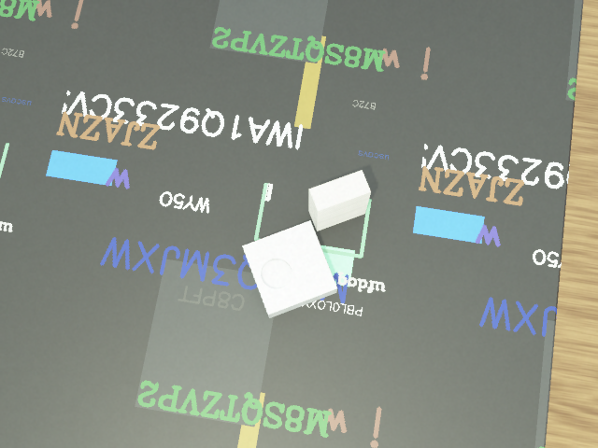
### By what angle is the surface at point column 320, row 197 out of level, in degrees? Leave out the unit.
0

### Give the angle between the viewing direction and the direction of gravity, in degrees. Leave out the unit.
14

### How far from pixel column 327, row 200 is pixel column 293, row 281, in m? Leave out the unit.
0.09

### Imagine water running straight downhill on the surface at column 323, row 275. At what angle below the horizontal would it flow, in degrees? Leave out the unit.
0

